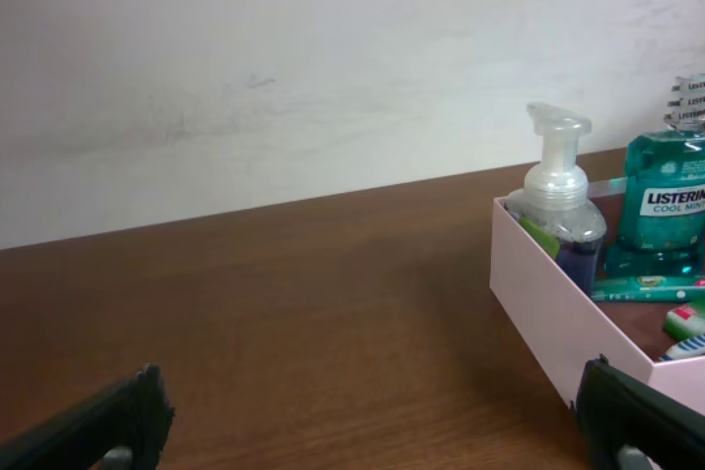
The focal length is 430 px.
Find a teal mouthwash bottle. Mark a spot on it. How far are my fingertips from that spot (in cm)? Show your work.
Where the fingertips would meet: at (371, 385), depth ≈ 9.5 cm
Teal mouthwash bottle: at (680, 157), depth ≈ 31.1 cm
Forward = object depth − fingertip depth = 31.1 − 9.5 = 21.6 cm
Right of the fingertips ≈ 22.7 cm
Down from the fingertips ≈ -9.2 cm
Distance = √(forward² + right² + down²) = √(21.6² + 22.7² + (-9.2)²) = 32.7 cm
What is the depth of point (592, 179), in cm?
58.2
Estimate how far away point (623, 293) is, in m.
0.355
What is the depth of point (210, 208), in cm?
60.7
